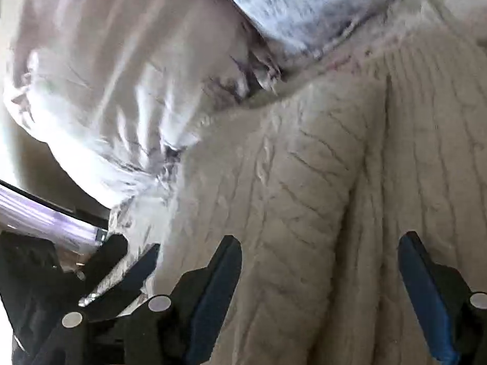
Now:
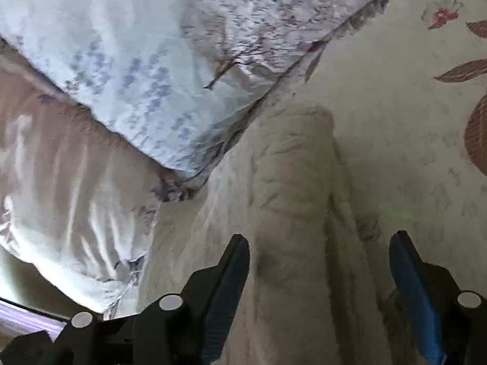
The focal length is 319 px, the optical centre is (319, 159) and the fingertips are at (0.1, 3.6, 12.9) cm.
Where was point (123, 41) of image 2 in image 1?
out of view
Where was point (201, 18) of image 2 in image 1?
out of view
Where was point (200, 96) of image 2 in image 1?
out of view
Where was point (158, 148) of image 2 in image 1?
[270, 5]
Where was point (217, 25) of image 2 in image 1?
out of view
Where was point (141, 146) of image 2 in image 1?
[243, 0]
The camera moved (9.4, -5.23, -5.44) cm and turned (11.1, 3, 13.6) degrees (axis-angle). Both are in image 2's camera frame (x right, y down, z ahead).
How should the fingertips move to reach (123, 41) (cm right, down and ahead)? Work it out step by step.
Same point in image 1: out of view, so can't triangulate
Depth ≈ 20.7 cm
Right of the camera ≈ -15.7 cm
Down from the camera ≈ -9.4 cm
Offset = (right, down, depth) - fingertips = (-15.7, -9.4, 20.7) - (0.1, 3.6, 12.9) = (-15.8, -13.0, 7.8) cm
Between the fingers? no
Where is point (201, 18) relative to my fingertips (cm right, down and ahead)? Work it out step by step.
Same point in image 1: out of view, so can't triangulate
Depth ≈ 20.4 cm
Right of the camera ≈ -8.6 cm
Down from the camera ≈ -10.2 cm
Offset = (right, down, depth) - fingertips = (-8.6, -10.2, 20.4) - (0.1, 3.6, 12.9) = (-8.7, -13.8, 7.5) cm
Between the fingers? no
